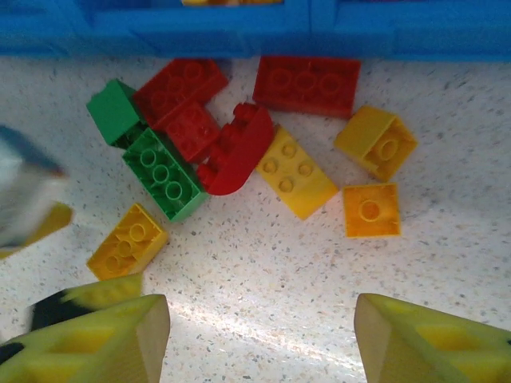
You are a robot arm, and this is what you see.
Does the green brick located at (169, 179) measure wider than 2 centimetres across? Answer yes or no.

Yes

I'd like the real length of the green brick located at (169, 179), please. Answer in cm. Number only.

6.6

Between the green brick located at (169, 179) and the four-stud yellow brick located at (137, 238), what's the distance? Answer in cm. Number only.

5.0

